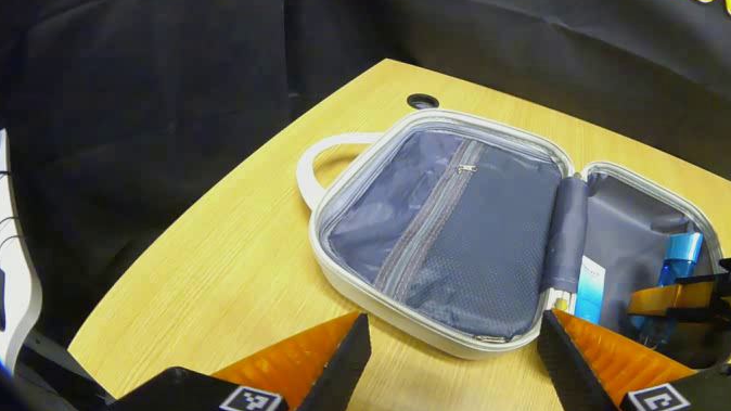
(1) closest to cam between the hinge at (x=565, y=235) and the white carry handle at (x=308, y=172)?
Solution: The hinge
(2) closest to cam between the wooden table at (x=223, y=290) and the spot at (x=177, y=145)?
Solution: The wooden table at (x=223, y=290)
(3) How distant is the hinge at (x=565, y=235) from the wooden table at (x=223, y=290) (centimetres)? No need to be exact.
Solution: 31 centimetres
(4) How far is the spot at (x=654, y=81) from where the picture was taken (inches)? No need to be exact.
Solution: 16 inches
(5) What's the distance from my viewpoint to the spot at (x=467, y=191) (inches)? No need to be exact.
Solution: 13 inches
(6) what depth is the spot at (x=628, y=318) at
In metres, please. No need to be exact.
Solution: 0.26 metres
